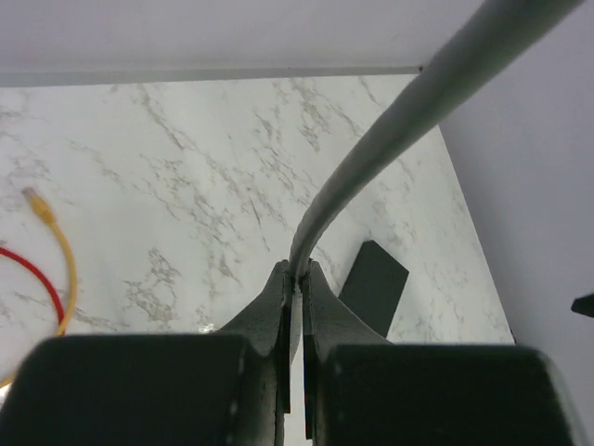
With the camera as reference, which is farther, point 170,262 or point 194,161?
point 194,161

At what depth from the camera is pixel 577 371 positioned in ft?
2.610

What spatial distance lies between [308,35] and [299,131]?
0.147 m

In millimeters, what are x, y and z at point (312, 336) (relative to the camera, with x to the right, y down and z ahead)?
(2, 24, 78)

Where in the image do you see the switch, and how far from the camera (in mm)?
(374, 283), 601 mm

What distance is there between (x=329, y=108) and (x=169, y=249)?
0.384 metres

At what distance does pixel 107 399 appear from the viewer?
0.031 meters

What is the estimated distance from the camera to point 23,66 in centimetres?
40.3

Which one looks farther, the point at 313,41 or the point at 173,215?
the point at 313,41

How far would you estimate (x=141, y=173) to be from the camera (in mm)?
467

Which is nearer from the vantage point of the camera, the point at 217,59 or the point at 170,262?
the point at 170,262

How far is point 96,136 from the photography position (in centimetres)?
44.8

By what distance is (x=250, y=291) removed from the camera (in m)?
0.512

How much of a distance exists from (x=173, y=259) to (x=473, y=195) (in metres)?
0.721

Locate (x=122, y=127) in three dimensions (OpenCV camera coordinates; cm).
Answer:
(-23.2, -12.5, 46.8)

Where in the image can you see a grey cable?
[390,139]

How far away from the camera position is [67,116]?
1.430 ft

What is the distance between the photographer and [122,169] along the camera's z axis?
0.456m

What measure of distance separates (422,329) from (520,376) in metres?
0.695
